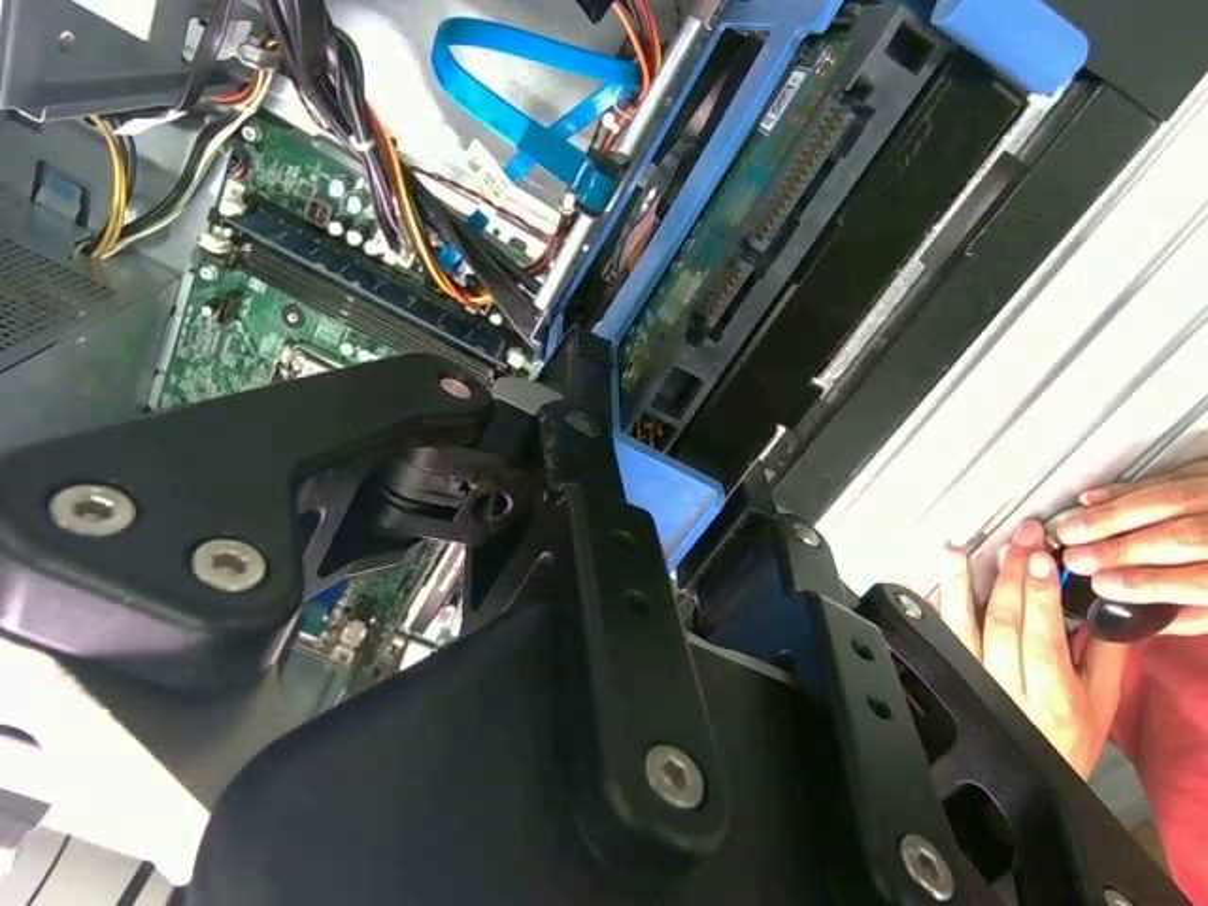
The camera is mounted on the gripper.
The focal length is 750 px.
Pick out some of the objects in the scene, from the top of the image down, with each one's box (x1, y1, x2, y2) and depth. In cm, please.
- green motherboard: [243, 117, 413, 270], 33.7 cm
- green motherboard: [149, 259, 440, 706], 37.6 cm

